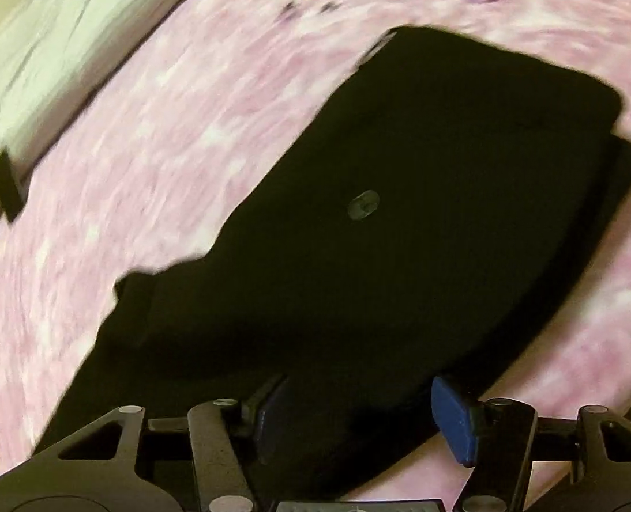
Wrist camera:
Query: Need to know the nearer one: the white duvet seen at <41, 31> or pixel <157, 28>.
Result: pixel <157, 28>
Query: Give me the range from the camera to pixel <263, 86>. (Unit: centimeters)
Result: 44.8 centimeters
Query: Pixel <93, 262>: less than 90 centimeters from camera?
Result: yes
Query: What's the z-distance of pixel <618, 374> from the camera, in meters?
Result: 0.177 meters
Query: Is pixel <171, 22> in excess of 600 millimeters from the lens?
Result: yes
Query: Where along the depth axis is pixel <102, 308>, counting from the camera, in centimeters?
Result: 45.3 centimeters
